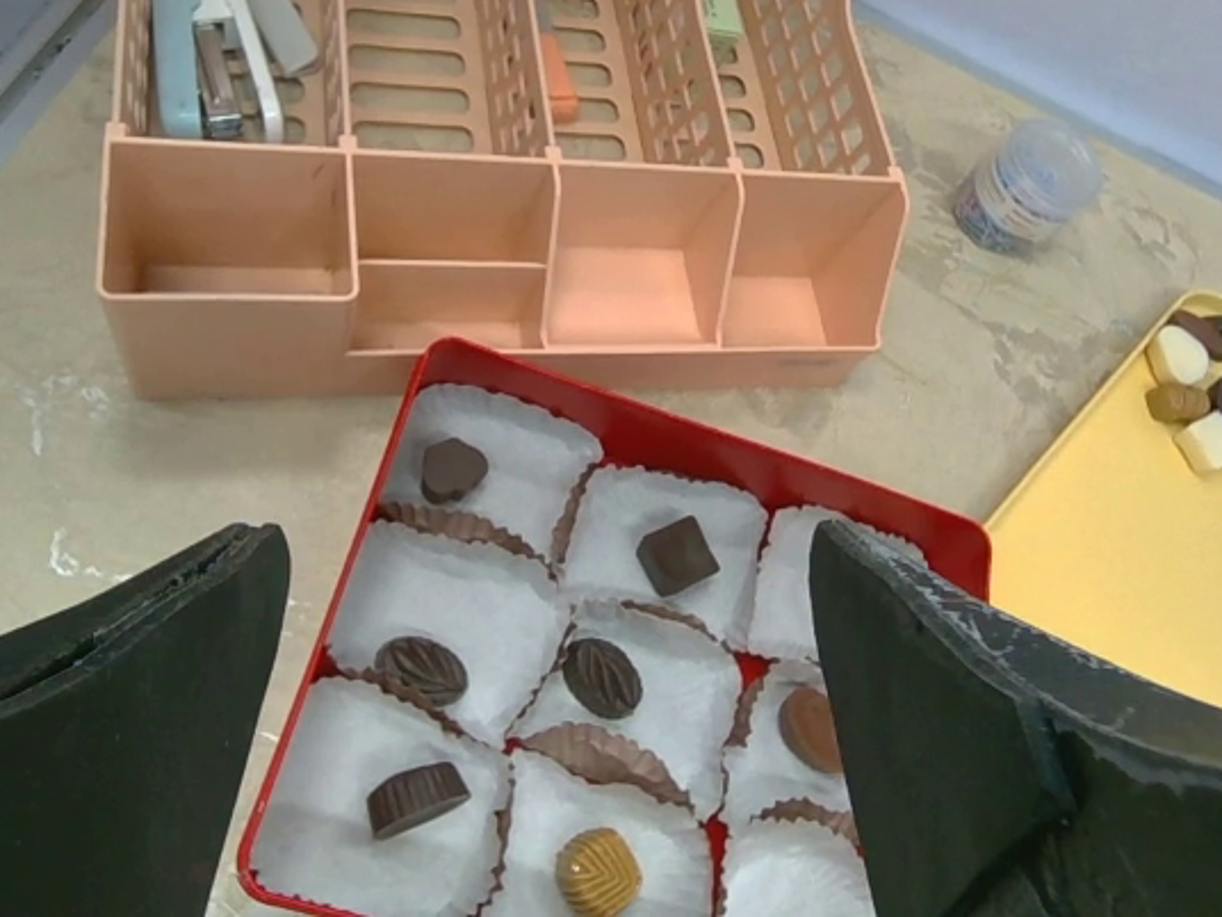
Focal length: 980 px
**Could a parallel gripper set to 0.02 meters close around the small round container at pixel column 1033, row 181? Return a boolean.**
False

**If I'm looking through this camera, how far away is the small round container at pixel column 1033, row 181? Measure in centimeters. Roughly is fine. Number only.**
53

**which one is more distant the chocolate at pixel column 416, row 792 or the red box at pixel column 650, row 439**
red box

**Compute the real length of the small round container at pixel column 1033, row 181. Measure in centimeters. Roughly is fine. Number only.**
8

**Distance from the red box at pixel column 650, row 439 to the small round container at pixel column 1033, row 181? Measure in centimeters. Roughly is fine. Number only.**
28

